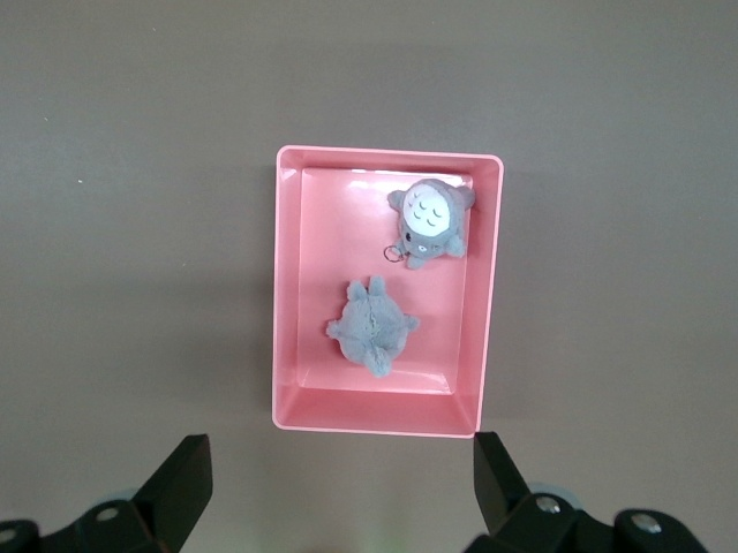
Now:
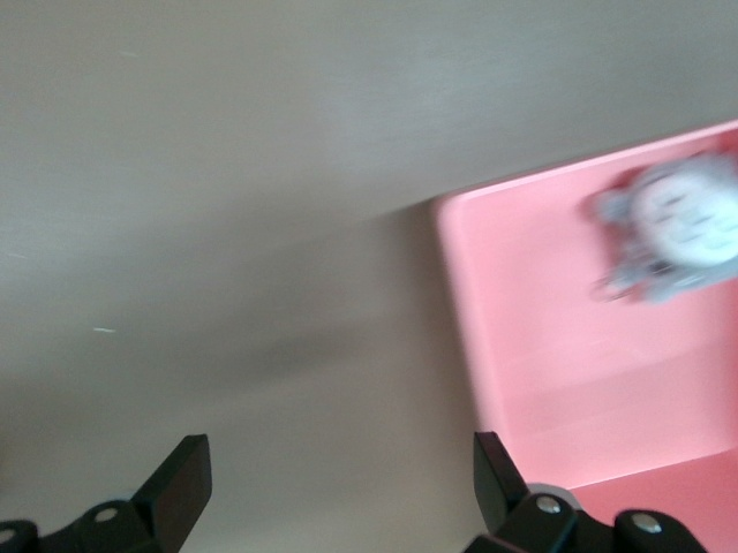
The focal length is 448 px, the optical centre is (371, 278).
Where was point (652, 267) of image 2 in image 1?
[404, 236]
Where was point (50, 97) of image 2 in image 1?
[101, 35]
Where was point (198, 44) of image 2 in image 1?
[193, 35]
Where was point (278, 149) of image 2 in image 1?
[219, 106]
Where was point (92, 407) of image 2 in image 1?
[52, 226]
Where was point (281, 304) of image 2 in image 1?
[192, 198]
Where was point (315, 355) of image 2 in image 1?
[202, 237]
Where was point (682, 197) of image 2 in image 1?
[419, 195]
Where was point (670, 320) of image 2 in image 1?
[427, 288]
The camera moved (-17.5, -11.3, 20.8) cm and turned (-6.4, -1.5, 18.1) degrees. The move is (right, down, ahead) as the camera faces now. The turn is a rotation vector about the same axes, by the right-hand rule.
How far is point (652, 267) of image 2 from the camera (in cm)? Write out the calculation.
In image 1: (404, 236)
Lens distortion: small
With the camera's turn undone = (404, 236) rotated by (6.4, 1.5, -18.1) degrees = (393, 175)
Disparity in x = 393 − 652 = -259 px
Pixels from centre = 393 − 371 = 22 px
Depth = (focal length × move right − pixels from centre × move ahead) ÷ disparity = (448 × (-17.5) − 22 × 20.8) ÷ (-259) = (-7840 − 457.6) ÷ (-259) = -8297.6 ÷ (-259) = 32.0 cm
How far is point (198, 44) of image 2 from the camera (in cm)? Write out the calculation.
In image 1: (193, 35)
Lens distortion: small
With the camera's turn undone = (193, 35) rotated by (6.4, 1.5, -18.1) degrees = (118, 41)
Disparity in x = 118 − 198 = -80 px
Pixels from centre = 118 − 371 = -253 px
Depth = (focal length × move right − pixels from centre × move ahead) ÷ disparity = (448 × (-17.5) − (-253) × 20.8) ÷ (-80) = (-7840 − (-5262.4)) ÷ (-80) = -2577.6 ÷ (-80) = 32.2 cm
